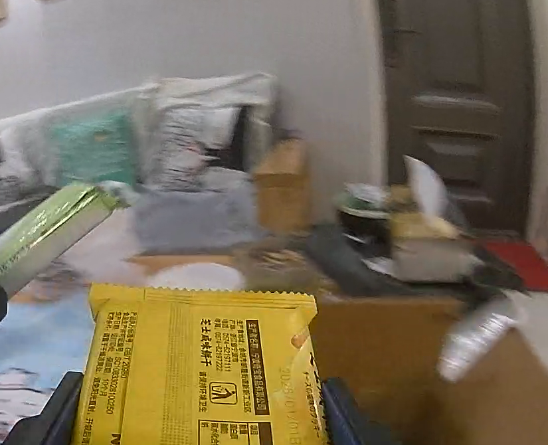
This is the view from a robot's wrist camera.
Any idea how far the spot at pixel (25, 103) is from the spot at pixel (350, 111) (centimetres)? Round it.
170 centimetres.

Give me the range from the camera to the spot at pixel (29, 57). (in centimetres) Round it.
181 centimetres.

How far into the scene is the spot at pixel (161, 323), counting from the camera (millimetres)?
111 millimetres.

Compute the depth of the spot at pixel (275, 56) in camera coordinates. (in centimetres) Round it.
174 centimetres.

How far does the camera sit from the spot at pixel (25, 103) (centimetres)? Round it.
190 centimetres.

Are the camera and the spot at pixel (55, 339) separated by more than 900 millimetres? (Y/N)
N.

